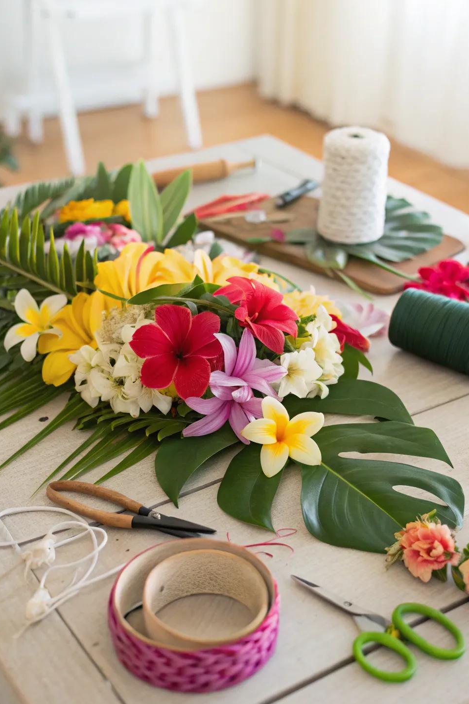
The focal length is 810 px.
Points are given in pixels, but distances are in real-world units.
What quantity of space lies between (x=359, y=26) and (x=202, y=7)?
0.82 meters

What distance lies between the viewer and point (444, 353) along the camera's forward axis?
107cm

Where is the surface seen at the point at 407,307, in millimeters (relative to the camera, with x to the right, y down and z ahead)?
(235, -60, 1099)

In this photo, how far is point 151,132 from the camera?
140 inches

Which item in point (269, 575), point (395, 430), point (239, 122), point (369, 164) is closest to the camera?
point (269, 575)

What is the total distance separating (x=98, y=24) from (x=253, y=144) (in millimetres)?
2030

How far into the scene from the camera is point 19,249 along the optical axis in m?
1.15

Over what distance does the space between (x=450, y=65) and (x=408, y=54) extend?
0.23 meters

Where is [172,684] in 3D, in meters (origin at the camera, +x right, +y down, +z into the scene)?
(-0.05, 0.27, 0.65)

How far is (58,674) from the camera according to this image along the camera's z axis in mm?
670

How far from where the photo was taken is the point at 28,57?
3279 mm

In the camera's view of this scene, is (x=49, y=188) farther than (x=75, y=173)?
No

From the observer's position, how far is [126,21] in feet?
11.9

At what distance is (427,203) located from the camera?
161 cm

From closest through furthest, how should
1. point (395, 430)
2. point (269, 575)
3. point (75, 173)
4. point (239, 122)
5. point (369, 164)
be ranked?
1. point (269, 575)
2. point (395, 430)
3. point (369, 164)
4. point (75, 173)
5. point (239, 122)

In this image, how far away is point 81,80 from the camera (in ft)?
11.3

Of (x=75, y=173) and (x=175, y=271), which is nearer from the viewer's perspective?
(x=175, y=271)

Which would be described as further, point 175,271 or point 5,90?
point 5,90

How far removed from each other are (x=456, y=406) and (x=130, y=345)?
0.42 metres

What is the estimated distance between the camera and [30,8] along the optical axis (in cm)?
318

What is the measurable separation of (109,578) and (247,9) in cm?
365

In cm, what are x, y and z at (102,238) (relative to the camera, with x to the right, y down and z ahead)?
(-21, -18, 127)

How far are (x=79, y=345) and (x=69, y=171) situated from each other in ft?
7.52
